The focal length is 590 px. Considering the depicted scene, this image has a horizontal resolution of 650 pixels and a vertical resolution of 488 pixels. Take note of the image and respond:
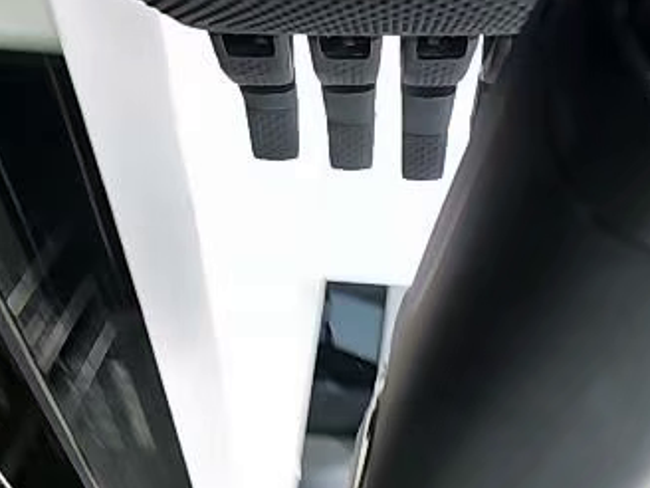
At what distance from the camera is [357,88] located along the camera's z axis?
0.139 metres

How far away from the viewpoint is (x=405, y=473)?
66 mm

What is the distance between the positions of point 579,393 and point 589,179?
2.0 cm

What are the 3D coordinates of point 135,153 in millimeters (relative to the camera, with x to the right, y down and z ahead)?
(-80, -40, 261)

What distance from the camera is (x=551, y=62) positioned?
46mm

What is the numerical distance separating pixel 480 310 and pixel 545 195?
0.042ft

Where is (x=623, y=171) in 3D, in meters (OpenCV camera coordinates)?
(0.023, -0.006, 0.042)

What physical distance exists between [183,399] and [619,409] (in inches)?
14.64

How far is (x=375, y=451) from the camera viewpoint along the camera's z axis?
72 millimetres

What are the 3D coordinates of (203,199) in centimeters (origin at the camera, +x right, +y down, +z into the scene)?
(-5.7, -2.2, 28.8)

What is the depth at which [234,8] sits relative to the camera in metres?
0.074

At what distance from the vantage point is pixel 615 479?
5.6 cm

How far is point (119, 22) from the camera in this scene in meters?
0.217

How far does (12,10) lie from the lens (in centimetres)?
24.8

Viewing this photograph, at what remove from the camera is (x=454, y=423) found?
5.9 cm
